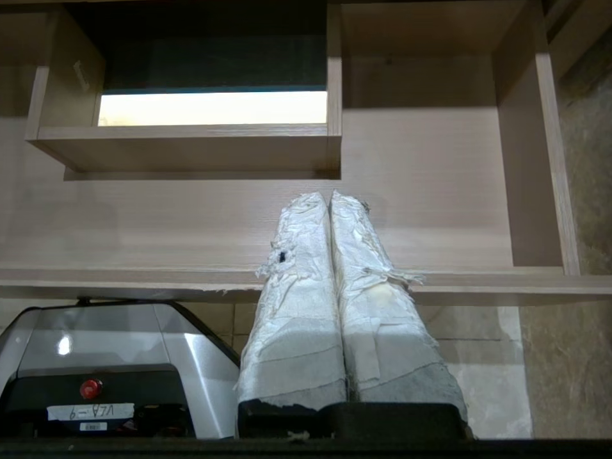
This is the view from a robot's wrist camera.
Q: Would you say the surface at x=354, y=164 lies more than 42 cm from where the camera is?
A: yep
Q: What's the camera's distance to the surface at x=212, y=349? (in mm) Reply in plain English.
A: The camera is separated from the surface at x=212, y=349 by 600 mm.
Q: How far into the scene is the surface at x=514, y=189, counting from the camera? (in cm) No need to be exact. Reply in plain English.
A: The surface at x=514, y=189 lies at roughly 60 cm from the camera.
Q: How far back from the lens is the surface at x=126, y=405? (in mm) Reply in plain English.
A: The estimated depth of the surface at x=126, y=405 from the camera is 578 mm.
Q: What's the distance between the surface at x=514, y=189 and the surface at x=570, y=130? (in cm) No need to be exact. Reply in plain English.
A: As the crow flies, the surface at x=514, y=189 to the surface at x=570, y=130 is 18 cm.
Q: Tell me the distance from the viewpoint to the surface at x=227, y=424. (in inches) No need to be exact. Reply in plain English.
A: In this image, the depth of the surface at x=227, y=424 is roughly 23 in.
